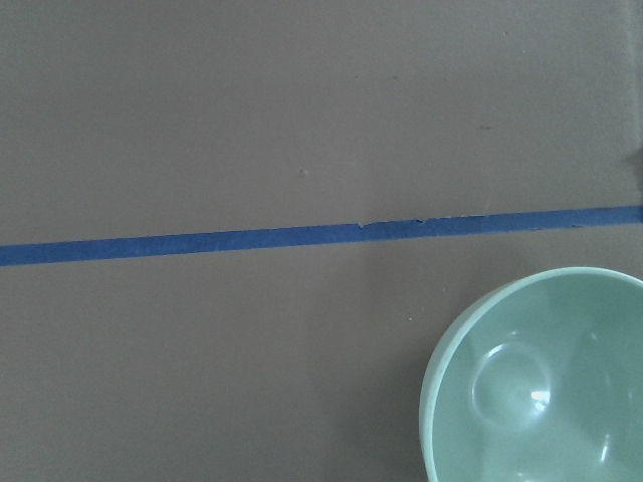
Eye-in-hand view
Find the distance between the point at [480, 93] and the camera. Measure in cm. Maybe 25.6 centimetres.
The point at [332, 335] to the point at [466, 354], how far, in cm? The distance is about 6.8 centimetres.
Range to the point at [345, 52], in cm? I'd estimate 25.0 centimetres.
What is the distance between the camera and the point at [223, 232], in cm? 24.0 centimetres or so.
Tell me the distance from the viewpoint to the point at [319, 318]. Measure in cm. The point at [319, 318] sits about 24.3 centimetres away.
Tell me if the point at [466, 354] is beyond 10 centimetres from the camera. Yep
